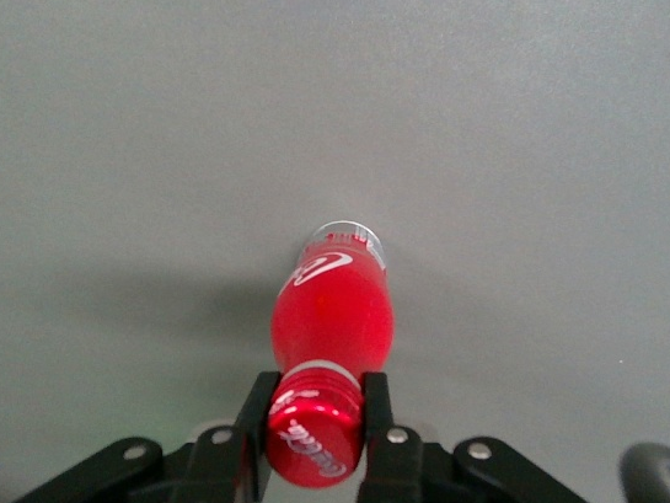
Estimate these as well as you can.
What distance separates the surface at (316, 27) from the surface at (256, 105)?
Around 5.8 cm.
Find the distance between the surface at (173, 284) and the camera.
Around 31.8 cm.
Let me know how far beyond the surface at (365, 274) the surface at (315, 12) sits along the viewing direction.
Around 7.7 cm.
